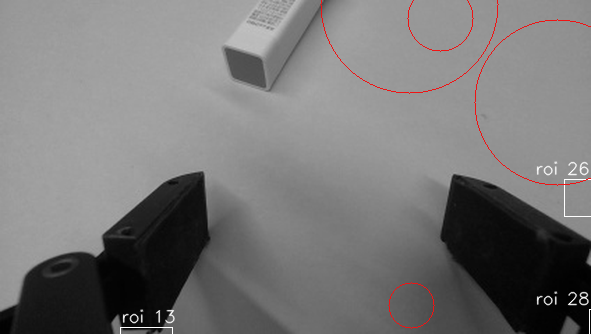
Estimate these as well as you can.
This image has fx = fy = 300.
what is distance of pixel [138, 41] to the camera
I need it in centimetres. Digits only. 14.7
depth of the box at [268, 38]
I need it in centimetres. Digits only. 11.8
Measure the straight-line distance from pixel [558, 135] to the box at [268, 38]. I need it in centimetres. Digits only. 12.0
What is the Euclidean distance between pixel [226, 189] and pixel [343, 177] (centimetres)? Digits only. 4.3
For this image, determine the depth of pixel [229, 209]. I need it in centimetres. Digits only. 10.5
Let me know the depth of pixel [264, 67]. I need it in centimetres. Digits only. 11.8
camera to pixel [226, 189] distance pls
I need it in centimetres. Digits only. 10.9
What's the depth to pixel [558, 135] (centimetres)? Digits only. 11.9
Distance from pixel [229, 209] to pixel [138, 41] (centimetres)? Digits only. 10.2
